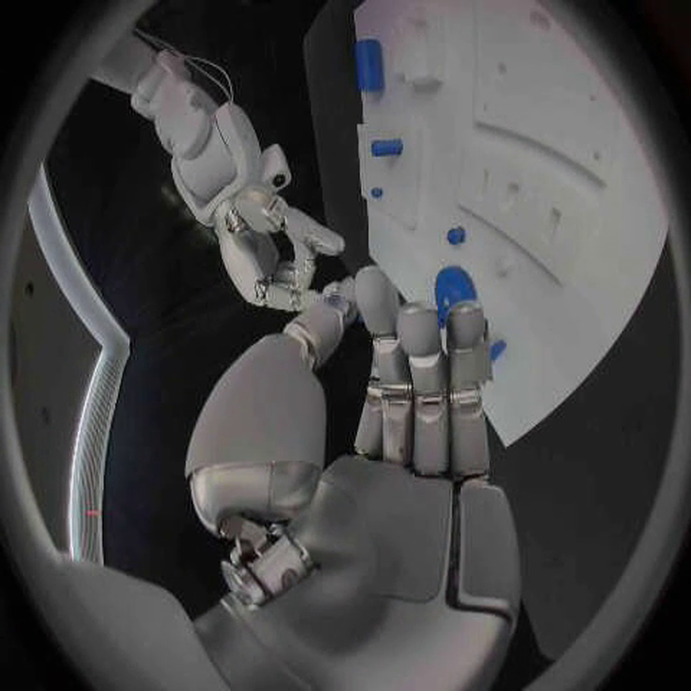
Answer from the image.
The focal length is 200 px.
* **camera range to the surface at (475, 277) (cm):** 17
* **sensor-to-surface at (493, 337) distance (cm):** 18
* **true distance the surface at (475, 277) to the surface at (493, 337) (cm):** 6
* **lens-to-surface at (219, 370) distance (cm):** 77
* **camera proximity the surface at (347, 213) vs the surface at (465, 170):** surface at (465, 170)
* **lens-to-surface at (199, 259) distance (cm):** 104
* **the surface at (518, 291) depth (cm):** 13
